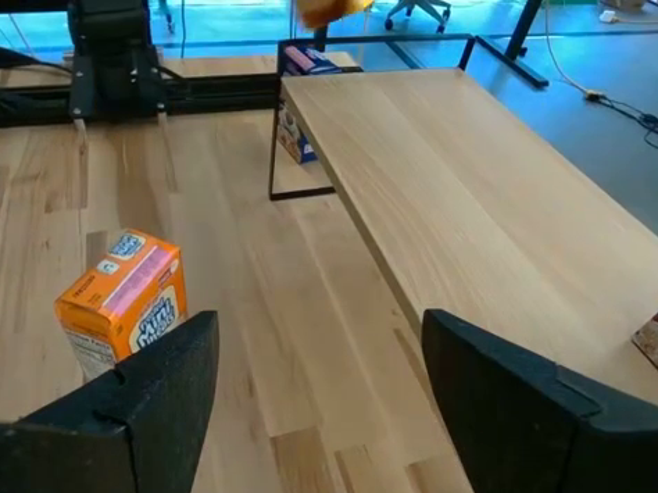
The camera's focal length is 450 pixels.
**Question:** Relative to the TCP, is the shelf plank at pixel (483, 209) off to the right? (Y/N)
**Answer:** Y

**Question:** how far ahead of the gripper tips is the shelf plank at pixel (483, 209) along its axis
A rough figure will do.
**Answer:** The shelf plank at pixel (483, 209): 20 cm.

